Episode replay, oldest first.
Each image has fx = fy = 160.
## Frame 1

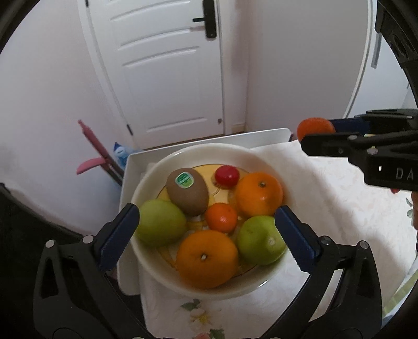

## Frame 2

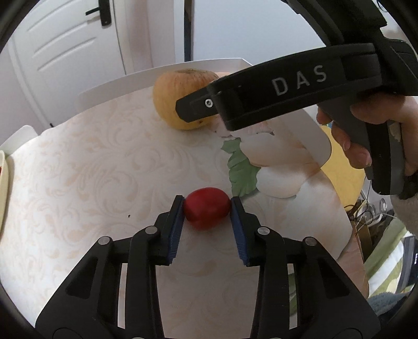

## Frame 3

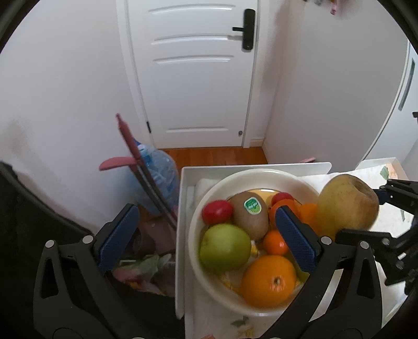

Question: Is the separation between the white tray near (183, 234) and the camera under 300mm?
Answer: Yep

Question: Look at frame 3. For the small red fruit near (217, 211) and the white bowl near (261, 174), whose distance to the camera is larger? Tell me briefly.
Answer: The white bowl is the farther one.

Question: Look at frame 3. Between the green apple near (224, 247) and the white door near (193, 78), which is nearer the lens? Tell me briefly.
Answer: The green apple is nearer.

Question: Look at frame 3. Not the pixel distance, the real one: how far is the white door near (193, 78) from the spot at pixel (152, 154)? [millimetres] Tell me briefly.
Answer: 545mm or so.

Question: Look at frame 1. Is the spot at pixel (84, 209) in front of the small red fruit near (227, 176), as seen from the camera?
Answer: Nope

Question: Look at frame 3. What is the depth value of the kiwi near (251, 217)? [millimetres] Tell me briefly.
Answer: Somewhere near 167mm.

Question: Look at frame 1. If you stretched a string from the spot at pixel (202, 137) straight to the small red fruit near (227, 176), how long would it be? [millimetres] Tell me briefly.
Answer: Close to 1183mm.

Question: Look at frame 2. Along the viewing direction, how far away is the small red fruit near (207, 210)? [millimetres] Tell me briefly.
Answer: About 103mm.

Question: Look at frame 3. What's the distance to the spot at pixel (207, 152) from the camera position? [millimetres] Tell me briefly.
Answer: Estimated at 1323mm.

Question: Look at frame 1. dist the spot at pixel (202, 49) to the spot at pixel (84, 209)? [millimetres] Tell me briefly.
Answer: About 1067mm apart.

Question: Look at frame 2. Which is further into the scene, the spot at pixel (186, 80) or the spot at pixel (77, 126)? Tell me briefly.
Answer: The farther one is the spot at pixel (77, 126).

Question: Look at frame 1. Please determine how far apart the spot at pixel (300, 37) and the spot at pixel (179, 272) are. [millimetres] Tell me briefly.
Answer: I'd say 719mm.

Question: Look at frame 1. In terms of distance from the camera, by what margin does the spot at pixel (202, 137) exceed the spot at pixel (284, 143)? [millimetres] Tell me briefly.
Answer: My estimate is 1104mm.

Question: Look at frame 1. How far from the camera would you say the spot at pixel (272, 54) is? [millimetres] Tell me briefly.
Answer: Depth: 619mm.

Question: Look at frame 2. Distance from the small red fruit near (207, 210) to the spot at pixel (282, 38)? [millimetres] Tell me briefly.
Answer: Just about 403mm.

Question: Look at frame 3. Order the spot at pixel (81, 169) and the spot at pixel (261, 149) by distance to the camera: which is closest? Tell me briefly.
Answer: The spot at pixel (81, 169), by the look of it.

